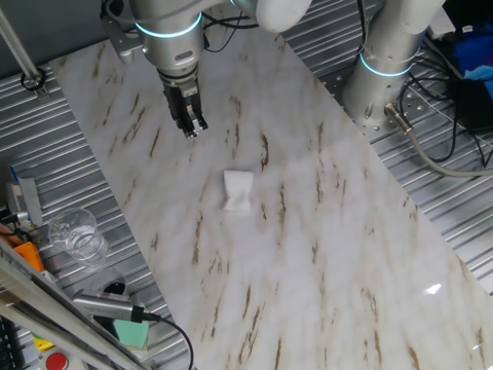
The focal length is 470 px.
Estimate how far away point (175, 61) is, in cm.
73.0
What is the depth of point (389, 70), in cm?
106.7
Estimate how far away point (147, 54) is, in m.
0.74
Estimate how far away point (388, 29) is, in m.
0.97
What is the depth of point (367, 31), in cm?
104.2
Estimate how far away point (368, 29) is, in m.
1.04
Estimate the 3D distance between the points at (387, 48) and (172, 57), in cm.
50.9
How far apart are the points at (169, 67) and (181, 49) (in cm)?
4.0
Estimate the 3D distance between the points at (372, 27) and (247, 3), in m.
0.46
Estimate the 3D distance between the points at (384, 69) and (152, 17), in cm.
59.3
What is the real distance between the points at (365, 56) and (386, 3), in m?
0.15
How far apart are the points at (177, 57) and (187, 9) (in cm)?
8.4
